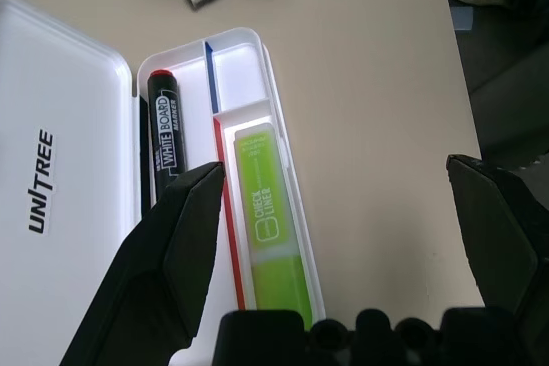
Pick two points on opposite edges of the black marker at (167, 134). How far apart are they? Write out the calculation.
Physical size ≈ 1.8 cm
Opposite edges: (151, 136), (182, 133)
Apparent size = sqrt((182 - 151)^2 + (136 - 133)^2) = 31 px
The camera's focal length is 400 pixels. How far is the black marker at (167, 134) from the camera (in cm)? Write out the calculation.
Depth = focal length * physical size / apparent size = 400 * 1.8 / 31 = 23.2 cm
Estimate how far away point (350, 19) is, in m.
0.267
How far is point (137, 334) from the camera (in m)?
0.076
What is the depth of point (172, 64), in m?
0.268
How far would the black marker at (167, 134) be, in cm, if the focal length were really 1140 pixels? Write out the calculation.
Depth = focal length * physical size / apparent size = 1140 * 1.8 / 31 = 66.2 cm
